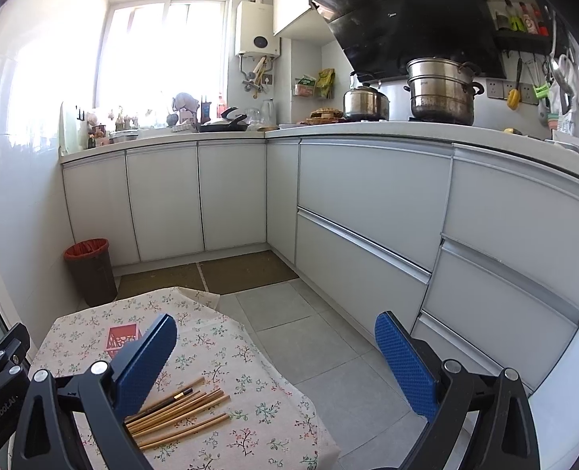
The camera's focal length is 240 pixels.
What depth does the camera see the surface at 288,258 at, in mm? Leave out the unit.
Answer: 1339
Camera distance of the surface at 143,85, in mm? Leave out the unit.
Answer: 1394
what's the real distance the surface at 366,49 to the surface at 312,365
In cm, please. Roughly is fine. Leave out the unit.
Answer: 160
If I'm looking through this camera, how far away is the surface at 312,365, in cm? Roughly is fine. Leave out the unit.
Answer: 77
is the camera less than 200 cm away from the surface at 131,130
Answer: Yep.
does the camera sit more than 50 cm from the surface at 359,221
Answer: Yep.
